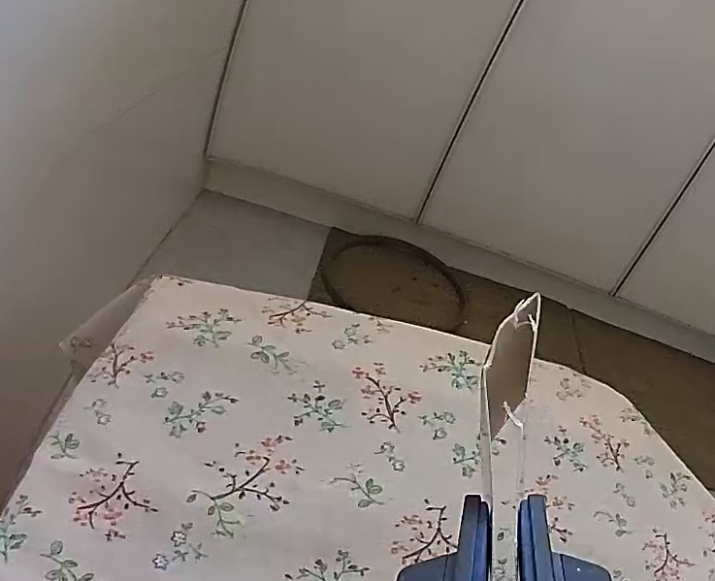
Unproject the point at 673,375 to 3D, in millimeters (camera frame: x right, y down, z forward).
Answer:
(632, 165, 1076)

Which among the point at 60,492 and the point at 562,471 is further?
the point at 562,471

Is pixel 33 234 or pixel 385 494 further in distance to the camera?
pixel 33 234

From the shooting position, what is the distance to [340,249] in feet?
3.508

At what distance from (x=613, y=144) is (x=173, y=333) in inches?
30.32

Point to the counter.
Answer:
[198,452]

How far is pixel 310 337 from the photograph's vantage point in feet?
1.521

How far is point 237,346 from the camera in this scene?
0.442 m

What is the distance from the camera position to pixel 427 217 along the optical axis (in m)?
1.044

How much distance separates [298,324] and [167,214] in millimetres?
566

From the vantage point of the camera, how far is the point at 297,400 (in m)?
0.416

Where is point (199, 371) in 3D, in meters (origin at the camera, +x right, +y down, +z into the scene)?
(-0.115, 0.054, 0.417)

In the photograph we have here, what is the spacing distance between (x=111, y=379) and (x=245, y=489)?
0.419 feet

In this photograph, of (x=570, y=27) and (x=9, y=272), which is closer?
(x=9, y=272)

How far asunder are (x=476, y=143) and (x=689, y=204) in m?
0.394

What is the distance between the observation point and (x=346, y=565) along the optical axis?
32.8 cm

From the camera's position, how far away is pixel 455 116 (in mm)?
925

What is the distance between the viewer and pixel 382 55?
2.909ft
